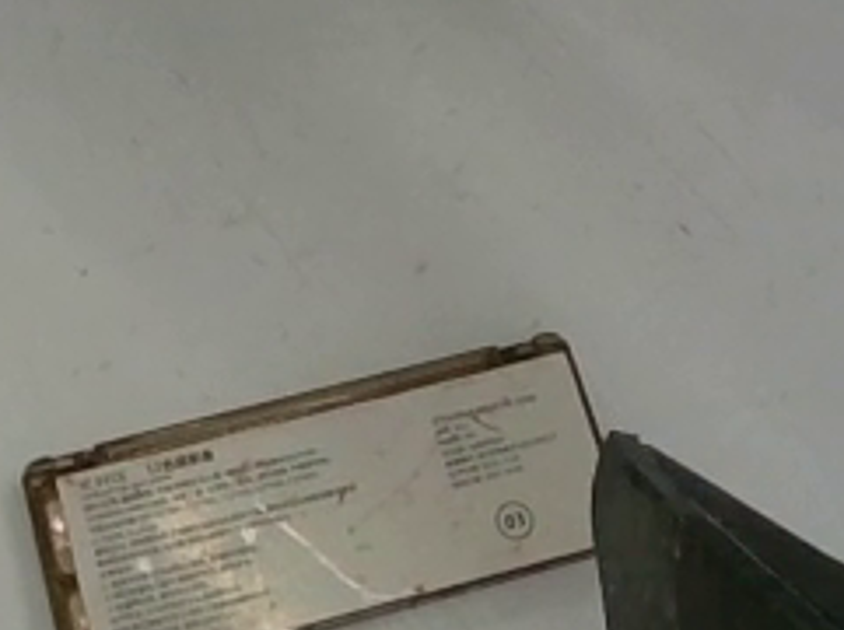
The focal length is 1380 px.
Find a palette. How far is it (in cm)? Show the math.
Pixel: (316, 554)
Endpoints: (292, 397), (349, 621)
Apparent size = √((349 - 292)² + (621 - 397)²) = 231 px
Physical size ≈ 5.1 cm
Depth = focal length · physical size / apparent size = 1380 · 5.1 / 231 = 30.5 cm
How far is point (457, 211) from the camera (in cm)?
34.1
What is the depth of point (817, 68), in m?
0.364
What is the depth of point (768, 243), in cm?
34.6
